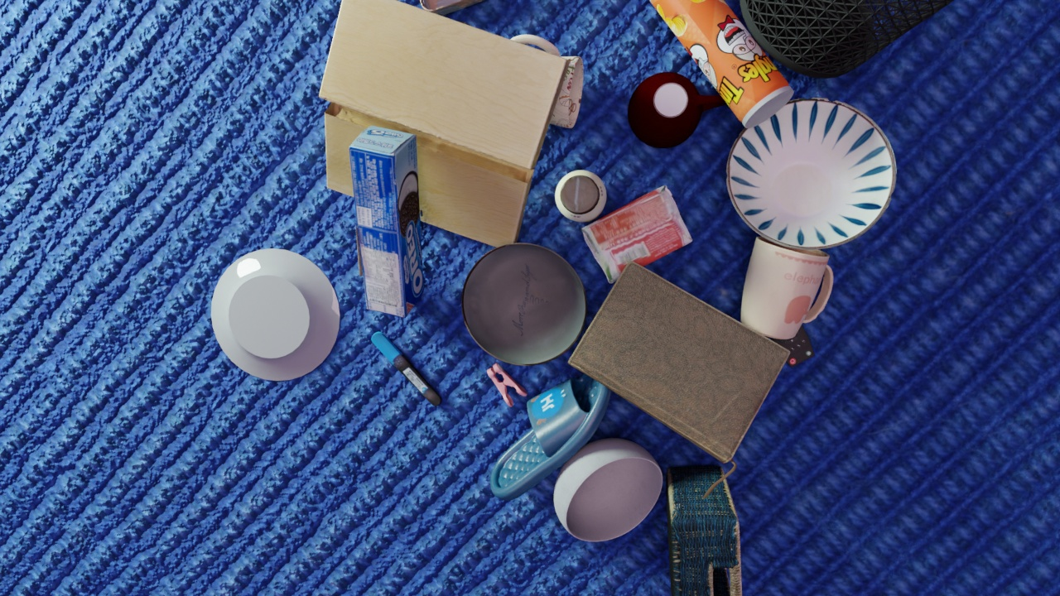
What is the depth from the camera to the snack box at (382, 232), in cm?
87.6
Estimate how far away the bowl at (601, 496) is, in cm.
92.3
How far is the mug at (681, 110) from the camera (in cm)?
87.2
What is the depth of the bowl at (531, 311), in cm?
92.8
